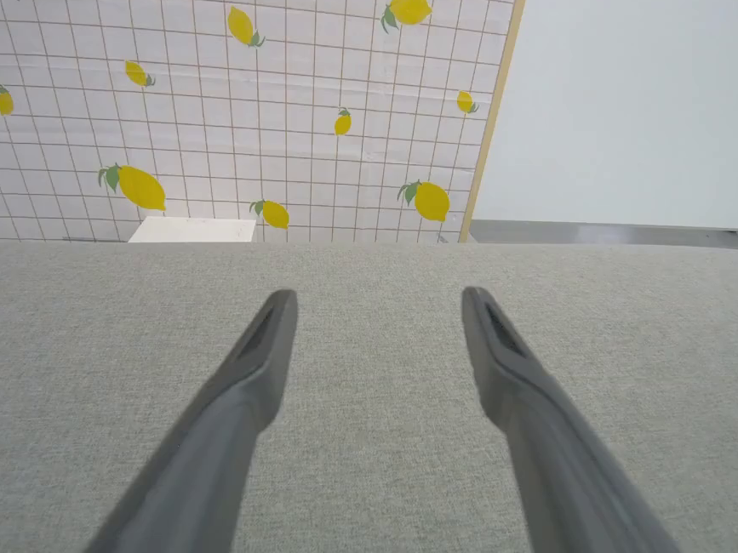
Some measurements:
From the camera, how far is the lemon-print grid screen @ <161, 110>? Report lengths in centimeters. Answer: 73.7
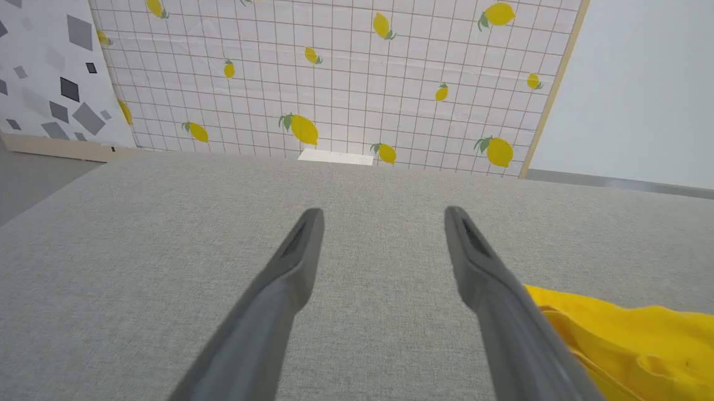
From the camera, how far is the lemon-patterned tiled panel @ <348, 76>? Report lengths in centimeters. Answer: 83.2
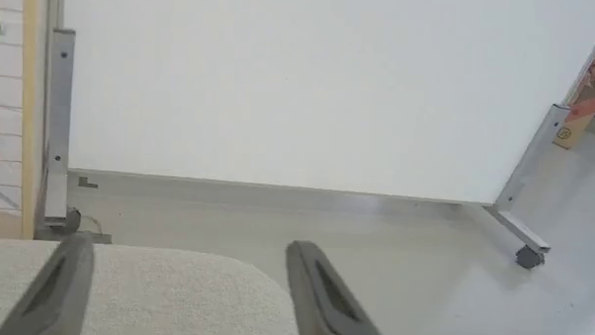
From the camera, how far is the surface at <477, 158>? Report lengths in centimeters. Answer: 136.4
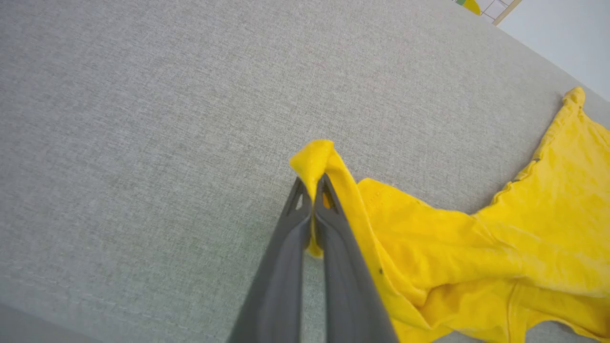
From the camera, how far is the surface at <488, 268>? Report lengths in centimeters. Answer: 12.8
